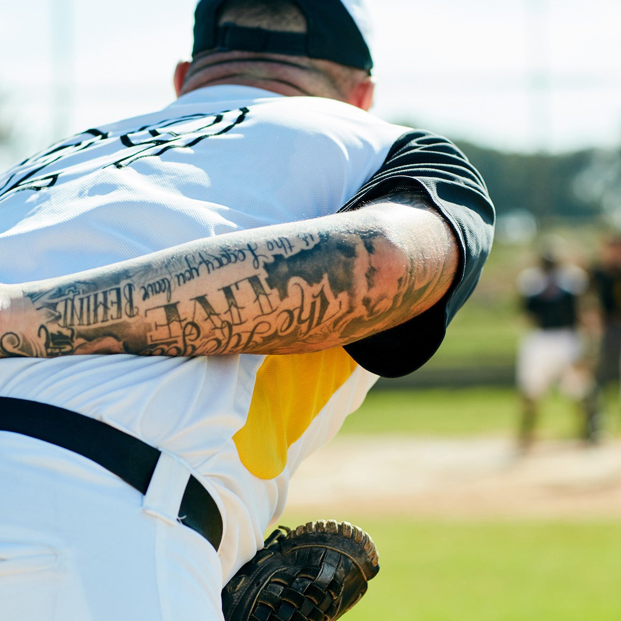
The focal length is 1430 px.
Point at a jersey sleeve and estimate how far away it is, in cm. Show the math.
Position in the image: (468, 231)
Endpoints: (407, 374), (445, 139)
Apparent span = √((445 − 407)² + (374 − 139)²) = 238 px
True span ≈ 20.9 cm
Distance = focal length × true span ÷ apparent span = 1430 × 20.9 ÷ 238 = 125.6 cm
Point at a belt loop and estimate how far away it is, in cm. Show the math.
Position in the image: (167, 488)
Endpoints: (160, 518), (174, 456)
Apparent span = √((174 − 160)² + (518 − 456)²) = 64 px
True span ≈ 4.9 cm
Distance = focal length × true span ÷ apparent span = 1430 × 4.9 ÷ 64 = 109.5 cm
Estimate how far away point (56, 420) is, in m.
1.107
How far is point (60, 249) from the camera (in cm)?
119.5
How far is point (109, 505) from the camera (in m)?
1.085
